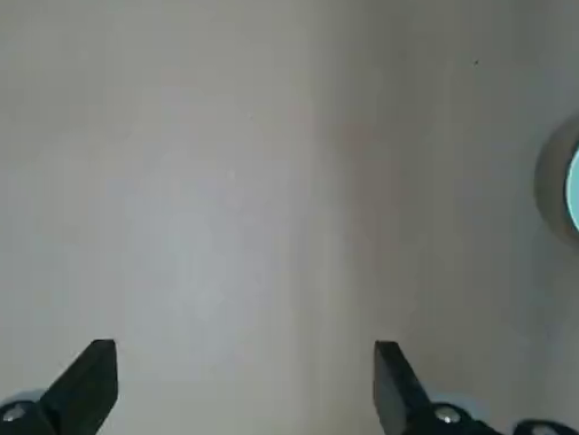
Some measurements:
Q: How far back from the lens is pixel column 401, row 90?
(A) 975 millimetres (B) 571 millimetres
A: (B) 571 millimetres
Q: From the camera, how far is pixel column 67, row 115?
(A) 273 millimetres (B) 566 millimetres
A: (B) 566 millimetres
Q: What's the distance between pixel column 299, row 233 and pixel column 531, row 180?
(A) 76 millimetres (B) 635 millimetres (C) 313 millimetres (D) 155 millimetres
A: (C) 313 millimetres
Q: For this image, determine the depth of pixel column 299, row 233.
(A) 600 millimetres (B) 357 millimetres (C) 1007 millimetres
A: (A) 600 millimetres
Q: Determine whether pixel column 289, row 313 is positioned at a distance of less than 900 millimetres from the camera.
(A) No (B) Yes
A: (B) Yes
